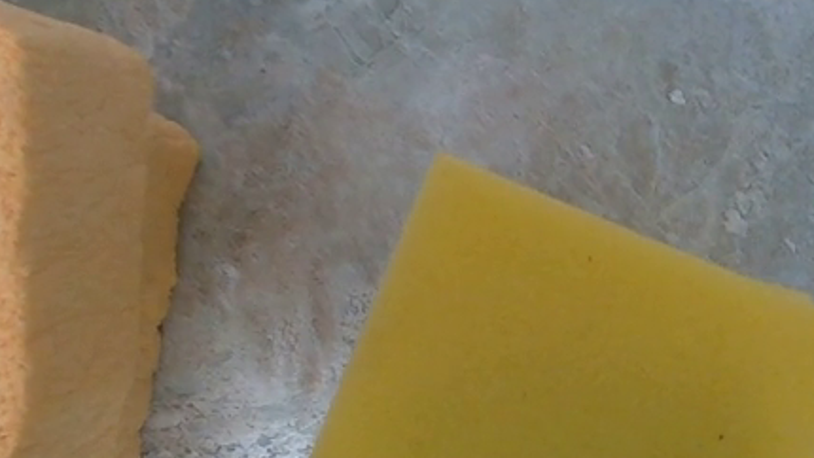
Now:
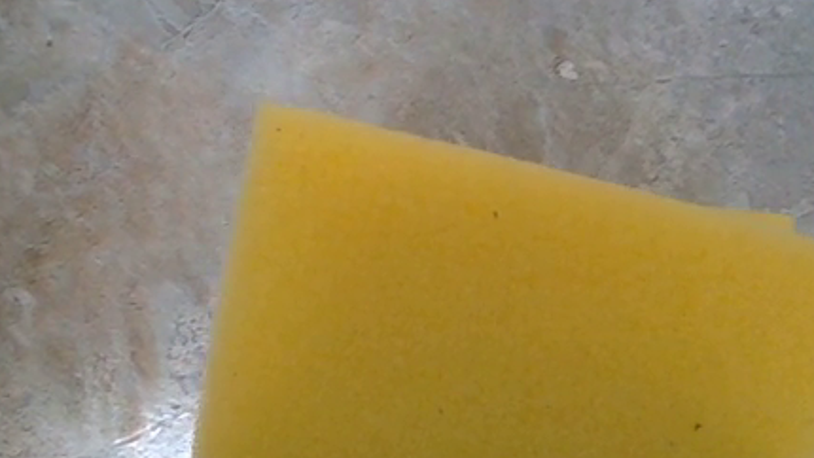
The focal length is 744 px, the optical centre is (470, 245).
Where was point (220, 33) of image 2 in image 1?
[397, 63]
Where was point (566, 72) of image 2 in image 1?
[676, 98]
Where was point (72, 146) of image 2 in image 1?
[276, 151]
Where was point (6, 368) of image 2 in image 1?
[212, 328]
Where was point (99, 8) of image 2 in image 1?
[303, 43]
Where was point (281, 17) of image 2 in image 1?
[445, 52]
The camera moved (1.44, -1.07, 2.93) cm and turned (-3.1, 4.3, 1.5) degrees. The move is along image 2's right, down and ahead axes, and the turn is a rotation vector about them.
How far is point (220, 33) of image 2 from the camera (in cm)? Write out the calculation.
Same point in image 1: (397, 63)
Lens distortion: small
Corrected for the turn = (397, 63) rotated by (3.1, -4.3, -1.5) degrees = (333, 20)
Parallax in x = 333 - 220 = 113 px
Pixels from centre = 333 - 470 = -137 px
Depth = (focal length × move right - pixels from centre × move ahead) / parallax = (744 × 1.44 - (-137) × 2.93) / 113 = (1071.36 - (-401.41)) / 113 = 1472.77 / 113 = 13.0 cm
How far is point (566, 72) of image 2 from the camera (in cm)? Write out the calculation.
Same point in image 1: (676, 98)
Lens distortion: small
Corrected for the turn = (676, 98) rotated by (3.1, -4.3, -1.5) degrees = (615, 54)
Parallax in x = 615 - 566 = 49 px
Pixels from centre = 615 - 470 = 145 px
Depth = (focal length × move right - pixels from centre × move ahead) / parallax = (744 × 1.44 - 145 × 2.93) / 49 = (1071.36 - 424.85) / 49 = 646.51 / 49 = 13.2 cm
